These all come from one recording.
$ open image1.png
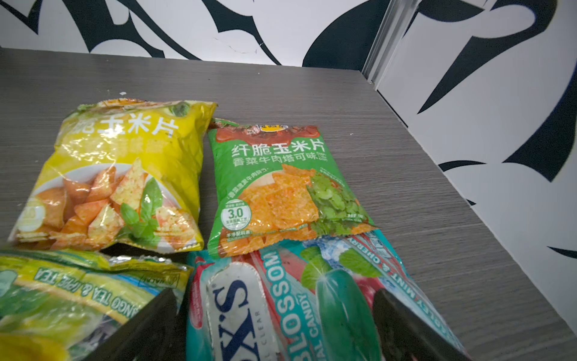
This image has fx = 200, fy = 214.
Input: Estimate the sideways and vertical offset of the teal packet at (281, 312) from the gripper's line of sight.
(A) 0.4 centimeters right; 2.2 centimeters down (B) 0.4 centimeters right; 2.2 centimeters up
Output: (A)
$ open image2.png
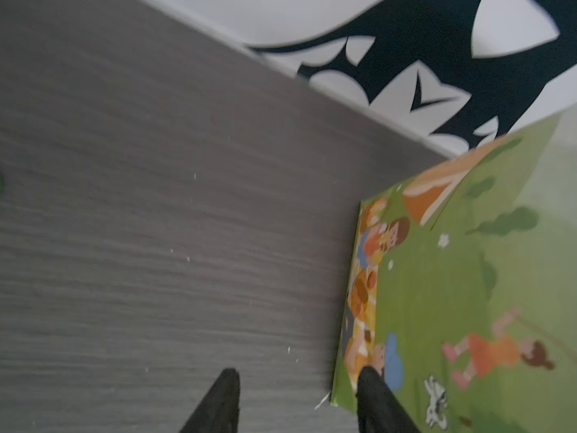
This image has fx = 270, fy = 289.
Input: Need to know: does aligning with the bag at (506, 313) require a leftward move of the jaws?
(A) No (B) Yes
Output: (A)
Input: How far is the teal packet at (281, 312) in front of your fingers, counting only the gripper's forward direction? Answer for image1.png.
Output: 0.7 centimeters
